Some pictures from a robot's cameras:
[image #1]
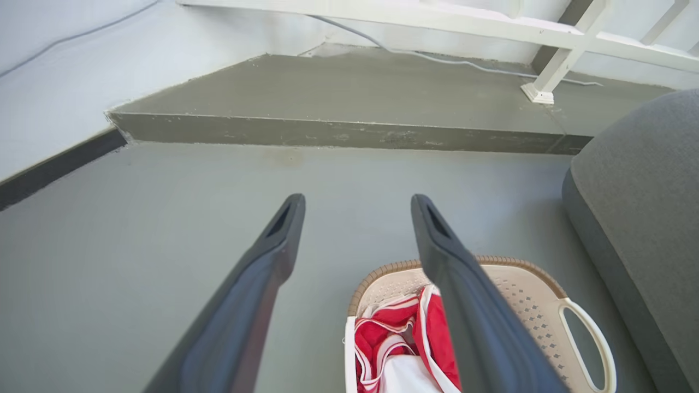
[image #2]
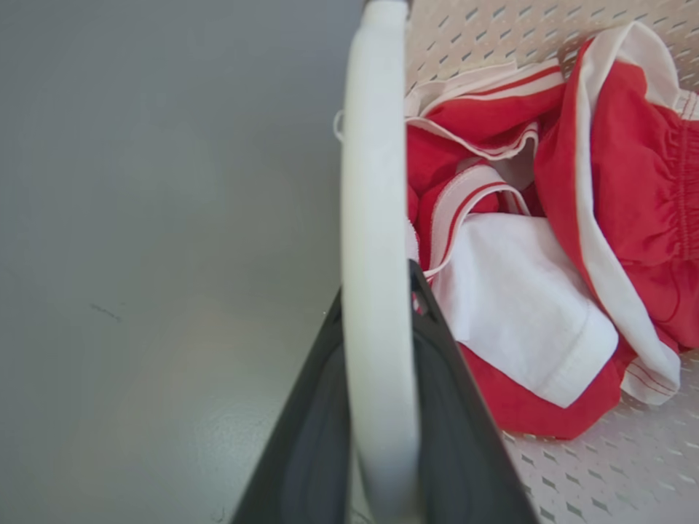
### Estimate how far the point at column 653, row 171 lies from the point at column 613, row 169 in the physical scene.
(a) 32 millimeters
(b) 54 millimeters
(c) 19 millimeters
c

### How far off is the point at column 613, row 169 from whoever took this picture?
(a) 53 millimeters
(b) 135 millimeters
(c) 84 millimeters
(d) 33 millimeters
b

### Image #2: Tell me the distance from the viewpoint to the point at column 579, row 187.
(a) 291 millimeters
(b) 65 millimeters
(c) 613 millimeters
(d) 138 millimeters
d

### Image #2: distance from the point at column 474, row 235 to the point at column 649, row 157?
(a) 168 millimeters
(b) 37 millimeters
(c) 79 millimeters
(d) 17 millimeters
c

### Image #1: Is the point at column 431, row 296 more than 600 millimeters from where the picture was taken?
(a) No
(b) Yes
a

